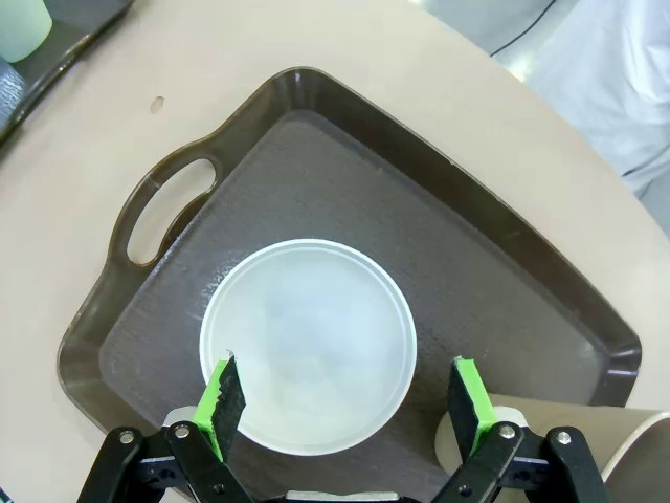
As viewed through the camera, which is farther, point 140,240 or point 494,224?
point 494,224

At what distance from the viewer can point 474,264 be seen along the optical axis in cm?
26.5

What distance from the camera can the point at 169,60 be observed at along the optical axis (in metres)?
0.26

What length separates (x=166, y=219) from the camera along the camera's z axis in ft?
0.78

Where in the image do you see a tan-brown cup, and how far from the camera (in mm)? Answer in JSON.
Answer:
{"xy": [628, 462], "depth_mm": 131}

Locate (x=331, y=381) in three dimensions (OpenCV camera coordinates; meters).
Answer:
(-0.006, 0.074, 0.223)

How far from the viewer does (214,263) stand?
0.24 metres

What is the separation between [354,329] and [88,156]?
0.24 m

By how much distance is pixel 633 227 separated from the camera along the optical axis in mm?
300

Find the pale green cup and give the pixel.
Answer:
(21, 27)

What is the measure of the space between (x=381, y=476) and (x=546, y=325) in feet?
0.56

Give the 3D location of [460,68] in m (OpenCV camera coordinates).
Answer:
(0.106, -0.171, 0.297)

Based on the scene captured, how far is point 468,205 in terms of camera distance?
0.858ft

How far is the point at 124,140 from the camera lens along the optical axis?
0.25 metres

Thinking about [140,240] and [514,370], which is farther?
[514,370]

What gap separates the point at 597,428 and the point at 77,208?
1.111ft

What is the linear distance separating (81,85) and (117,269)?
0.18 meters

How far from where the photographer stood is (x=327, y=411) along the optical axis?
20.6 centimetres
